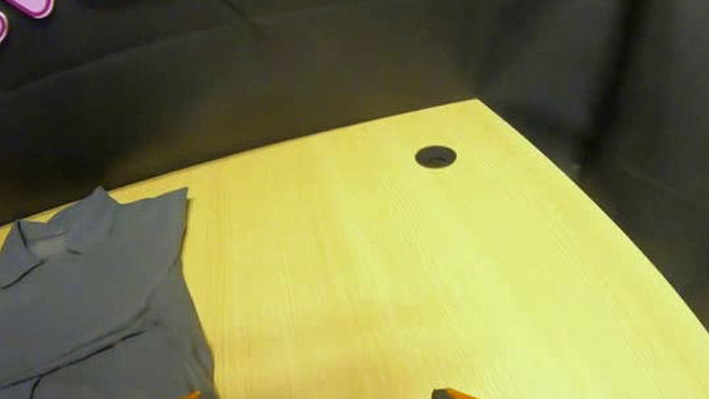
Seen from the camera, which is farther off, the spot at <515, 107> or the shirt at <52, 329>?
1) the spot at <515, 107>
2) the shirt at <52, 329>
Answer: 1)
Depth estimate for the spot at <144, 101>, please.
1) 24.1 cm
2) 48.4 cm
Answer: 2)
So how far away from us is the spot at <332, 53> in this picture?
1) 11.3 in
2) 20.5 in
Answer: 2)
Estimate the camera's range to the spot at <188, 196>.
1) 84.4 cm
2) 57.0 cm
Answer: 2)
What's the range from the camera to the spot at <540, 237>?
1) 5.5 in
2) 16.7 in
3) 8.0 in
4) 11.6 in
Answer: 2)
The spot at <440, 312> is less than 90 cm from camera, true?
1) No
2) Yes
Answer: 2)
